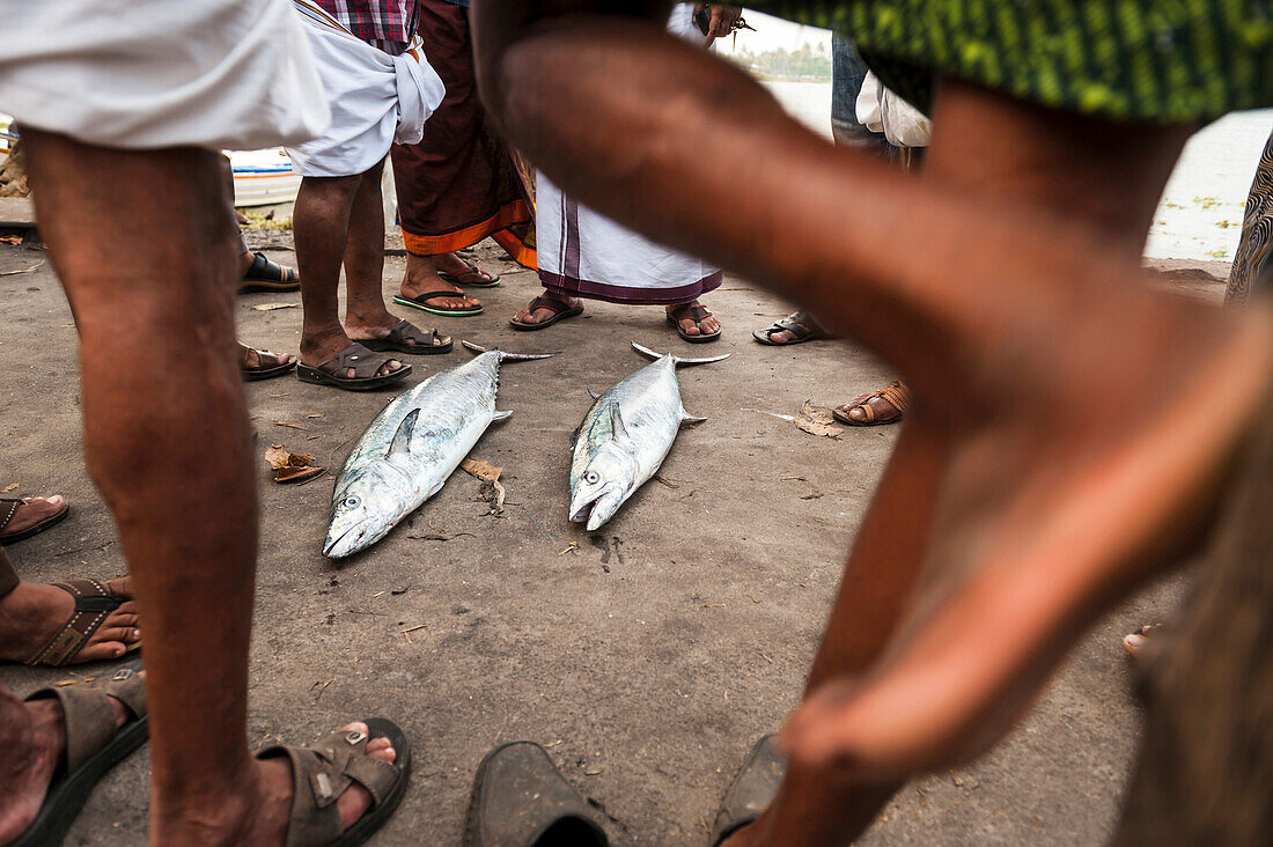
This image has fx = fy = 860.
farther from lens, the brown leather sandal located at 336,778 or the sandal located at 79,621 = the sandal
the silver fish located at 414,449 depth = 57.1 inches
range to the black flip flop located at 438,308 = 95.9 inches
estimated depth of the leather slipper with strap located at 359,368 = 71.3 inches
